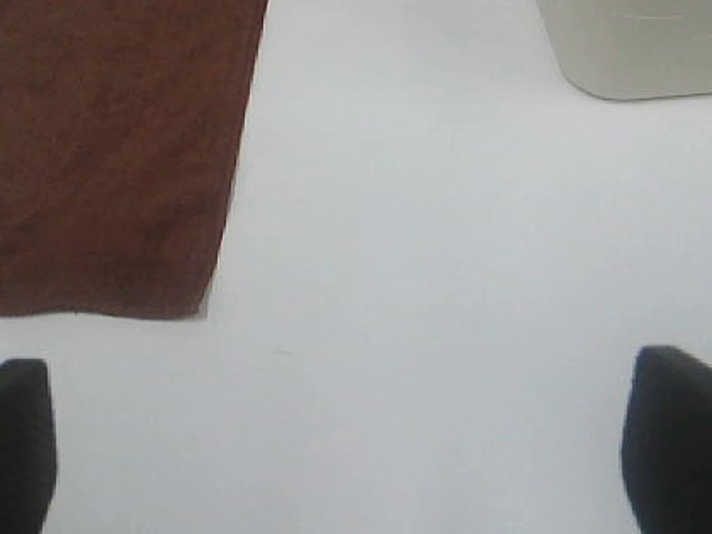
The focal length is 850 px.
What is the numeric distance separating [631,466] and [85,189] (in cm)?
36.9

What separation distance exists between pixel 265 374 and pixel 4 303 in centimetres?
13.1

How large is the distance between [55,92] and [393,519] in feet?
0.981

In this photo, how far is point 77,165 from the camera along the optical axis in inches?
17.61

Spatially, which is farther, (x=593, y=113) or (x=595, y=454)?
(x=593, y=113)

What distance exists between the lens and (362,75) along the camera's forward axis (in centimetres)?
48.5

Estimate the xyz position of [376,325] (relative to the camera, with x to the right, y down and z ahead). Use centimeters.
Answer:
(0.9, 2.7, 39.9)

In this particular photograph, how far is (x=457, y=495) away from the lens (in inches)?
14.10

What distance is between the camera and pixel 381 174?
0.446m

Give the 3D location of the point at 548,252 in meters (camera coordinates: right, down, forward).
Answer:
(0.094, -0.007, 0.422)

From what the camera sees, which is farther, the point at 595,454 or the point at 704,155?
the point at 704,155

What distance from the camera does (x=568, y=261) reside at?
1.373ft

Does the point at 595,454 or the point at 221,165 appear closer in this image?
the point at 595,454

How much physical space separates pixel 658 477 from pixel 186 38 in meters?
0.442

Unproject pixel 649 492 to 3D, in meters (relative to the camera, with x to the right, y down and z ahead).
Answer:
(0.039, 0.029, 0.117)

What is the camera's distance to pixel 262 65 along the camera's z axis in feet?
1.603

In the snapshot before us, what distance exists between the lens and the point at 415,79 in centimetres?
48.4

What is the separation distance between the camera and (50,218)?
0.429m

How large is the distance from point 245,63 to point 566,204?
0.200 metres

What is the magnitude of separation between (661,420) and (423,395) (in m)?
0.272

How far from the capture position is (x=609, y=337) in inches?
15.62
